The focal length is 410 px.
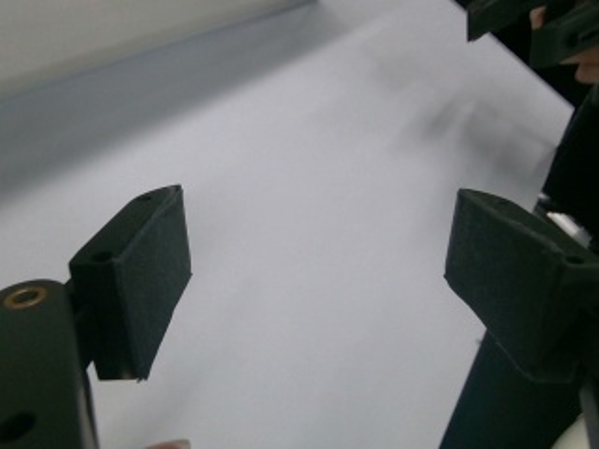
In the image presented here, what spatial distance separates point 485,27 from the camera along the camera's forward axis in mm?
284

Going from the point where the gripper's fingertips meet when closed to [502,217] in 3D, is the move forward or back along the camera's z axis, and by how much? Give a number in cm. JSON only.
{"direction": "back", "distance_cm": 1.9}

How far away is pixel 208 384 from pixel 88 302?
0.112 m

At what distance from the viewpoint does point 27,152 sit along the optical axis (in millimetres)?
186

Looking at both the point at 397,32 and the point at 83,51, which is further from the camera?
the point at 397,32

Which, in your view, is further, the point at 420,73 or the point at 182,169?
the point at 420,73

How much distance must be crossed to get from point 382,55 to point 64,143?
0.958 feet

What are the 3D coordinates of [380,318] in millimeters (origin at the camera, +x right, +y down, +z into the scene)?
(46, 53, 230)

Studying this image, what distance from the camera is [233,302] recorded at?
0.195 meters

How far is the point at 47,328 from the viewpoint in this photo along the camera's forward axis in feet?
0.205

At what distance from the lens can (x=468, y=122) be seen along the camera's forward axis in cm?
39.1

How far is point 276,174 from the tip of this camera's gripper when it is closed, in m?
0.144

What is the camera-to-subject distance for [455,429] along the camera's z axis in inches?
8.52

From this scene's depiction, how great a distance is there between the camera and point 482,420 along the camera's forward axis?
22.7 centimetres

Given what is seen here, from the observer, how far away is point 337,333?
0.698 ft

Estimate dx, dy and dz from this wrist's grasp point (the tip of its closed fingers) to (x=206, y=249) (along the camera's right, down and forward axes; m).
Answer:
(-0.049, 0.017, 0.095)

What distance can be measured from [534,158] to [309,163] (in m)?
0.274

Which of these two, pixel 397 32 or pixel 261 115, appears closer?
pixel 261 115

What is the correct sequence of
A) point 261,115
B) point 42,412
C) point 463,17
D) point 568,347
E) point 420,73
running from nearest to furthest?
1. point 42,412
2. point 568,347
3. point 261,115
4. point 420,73
5. point 463,17

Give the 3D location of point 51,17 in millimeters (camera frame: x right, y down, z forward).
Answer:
(-133, -111, 214)

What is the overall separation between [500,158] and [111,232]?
15.11 inches

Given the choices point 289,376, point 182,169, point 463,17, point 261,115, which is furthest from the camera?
point 463,17

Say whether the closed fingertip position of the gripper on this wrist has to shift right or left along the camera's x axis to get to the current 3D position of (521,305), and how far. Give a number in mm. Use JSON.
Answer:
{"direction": "right", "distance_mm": 42}

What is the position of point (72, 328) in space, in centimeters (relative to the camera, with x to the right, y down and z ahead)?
(-3.6, 1.6, 6.2)

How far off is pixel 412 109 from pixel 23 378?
35.4 centimetres

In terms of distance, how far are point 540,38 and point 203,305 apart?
235 millimetres

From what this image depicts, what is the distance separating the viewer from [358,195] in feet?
0.892
